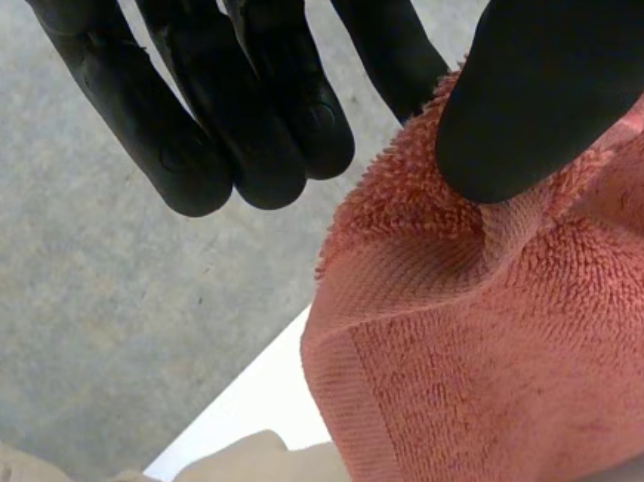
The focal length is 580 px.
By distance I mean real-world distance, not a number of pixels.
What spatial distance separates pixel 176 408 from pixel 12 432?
17.4 cm

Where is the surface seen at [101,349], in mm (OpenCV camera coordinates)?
(-247, 121, 660)

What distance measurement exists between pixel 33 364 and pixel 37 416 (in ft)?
0.196

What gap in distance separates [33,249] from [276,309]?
0.281 meters

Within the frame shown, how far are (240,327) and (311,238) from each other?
0.454ft

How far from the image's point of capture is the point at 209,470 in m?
0.425

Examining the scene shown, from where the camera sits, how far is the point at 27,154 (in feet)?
1.973

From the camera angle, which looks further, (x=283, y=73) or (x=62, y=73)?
(x=62, y=73)

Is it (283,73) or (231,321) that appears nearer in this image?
(283,73)

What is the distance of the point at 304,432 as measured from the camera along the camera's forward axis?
1.914 feet

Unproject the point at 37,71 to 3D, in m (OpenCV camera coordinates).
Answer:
(-0.292, -0.174, 0.592)

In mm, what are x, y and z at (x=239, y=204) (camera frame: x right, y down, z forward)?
(-98, -43, 688)

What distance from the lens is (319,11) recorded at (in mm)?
698

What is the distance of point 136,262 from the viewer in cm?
65.8

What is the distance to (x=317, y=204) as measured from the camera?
2.367ft

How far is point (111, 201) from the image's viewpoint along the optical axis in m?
0.638

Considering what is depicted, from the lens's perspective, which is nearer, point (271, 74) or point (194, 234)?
point (271, 74)

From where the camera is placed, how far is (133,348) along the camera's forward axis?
0.672 meters

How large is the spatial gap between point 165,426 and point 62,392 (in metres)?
0.123

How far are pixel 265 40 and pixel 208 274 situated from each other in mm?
577

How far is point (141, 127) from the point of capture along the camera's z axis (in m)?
0.115
